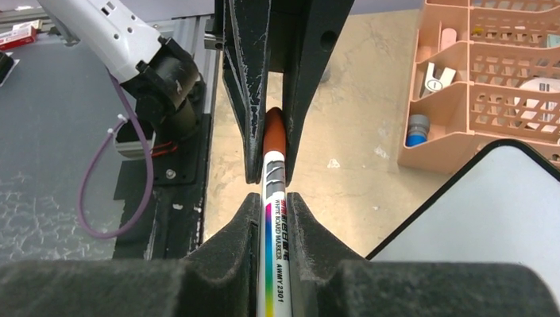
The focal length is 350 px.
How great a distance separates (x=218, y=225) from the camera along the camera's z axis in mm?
453

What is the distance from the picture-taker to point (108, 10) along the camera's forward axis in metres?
0.375

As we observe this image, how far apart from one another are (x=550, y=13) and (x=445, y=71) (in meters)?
0.164

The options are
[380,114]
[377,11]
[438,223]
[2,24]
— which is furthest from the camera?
[2,24]

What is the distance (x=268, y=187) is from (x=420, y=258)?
0.234 metres

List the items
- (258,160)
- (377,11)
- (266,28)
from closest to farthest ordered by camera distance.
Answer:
(266,28) < (258,160) < (377,11)

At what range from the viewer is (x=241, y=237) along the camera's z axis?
0.305ft

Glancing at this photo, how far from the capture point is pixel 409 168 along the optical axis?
473mm

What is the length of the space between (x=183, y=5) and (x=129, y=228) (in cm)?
46.0

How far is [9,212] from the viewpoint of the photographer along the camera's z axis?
487 millimetres

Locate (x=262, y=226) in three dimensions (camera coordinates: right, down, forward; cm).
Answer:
(-0.6, 2.4, 12.0)

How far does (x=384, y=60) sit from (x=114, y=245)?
0.506 m

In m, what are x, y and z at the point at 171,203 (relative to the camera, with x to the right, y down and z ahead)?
(-0.149, 0.062, 0.471)

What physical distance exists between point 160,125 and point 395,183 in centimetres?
33.1

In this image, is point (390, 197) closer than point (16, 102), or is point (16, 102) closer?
point (390, 197)

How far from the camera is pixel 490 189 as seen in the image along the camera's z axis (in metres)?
0.269

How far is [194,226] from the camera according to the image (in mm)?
450

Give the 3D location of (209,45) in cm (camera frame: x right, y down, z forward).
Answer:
(-4.3, -6.9, 21.2)

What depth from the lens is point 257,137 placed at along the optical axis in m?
0.177

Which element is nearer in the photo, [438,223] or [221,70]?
[438,223]

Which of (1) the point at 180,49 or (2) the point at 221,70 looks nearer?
(1) the point at 180,49

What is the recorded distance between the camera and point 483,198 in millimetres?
273

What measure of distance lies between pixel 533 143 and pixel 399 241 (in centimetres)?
19.6
